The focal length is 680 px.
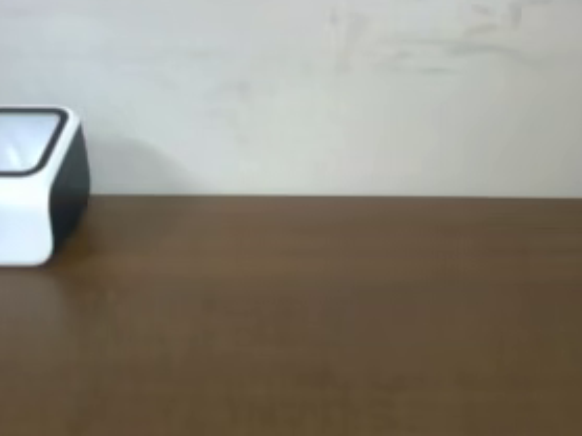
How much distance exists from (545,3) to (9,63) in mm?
459

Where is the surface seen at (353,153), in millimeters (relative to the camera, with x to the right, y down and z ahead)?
(59, -58, 629)

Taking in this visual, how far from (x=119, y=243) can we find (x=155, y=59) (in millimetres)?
164

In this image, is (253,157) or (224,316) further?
(253,157)

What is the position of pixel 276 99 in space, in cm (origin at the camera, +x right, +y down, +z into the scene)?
(-1.1, -10.3, 61.2)

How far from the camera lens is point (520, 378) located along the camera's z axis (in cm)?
38.0

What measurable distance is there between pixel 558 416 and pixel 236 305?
0.727ft

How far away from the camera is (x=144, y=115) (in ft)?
2.058

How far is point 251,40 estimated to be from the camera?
593 millimetres

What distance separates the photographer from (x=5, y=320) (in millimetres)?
460

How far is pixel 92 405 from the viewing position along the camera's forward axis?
374 millimetres

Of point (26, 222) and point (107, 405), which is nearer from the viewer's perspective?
point (107, 405)

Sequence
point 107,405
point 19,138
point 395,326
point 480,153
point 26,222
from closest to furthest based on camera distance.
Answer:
point 107,405 → point 395,326 → point 26,222 → point 19,138 → point 480,153

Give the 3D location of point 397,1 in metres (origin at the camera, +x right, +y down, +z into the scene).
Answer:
(0.090, -0.178, 0.571)

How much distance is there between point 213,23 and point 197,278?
223 millimetres

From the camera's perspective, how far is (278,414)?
1.187 feet

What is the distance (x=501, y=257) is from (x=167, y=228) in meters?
0.277

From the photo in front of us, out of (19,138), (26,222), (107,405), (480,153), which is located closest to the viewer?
(107,405)

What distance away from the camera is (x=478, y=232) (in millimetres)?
564

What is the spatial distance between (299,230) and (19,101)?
0.906 feet

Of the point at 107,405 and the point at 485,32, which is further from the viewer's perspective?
the point at 485,32

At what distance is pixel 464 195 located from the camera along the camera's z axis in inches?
25.11

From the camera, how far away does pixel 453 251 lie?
0.532 meters
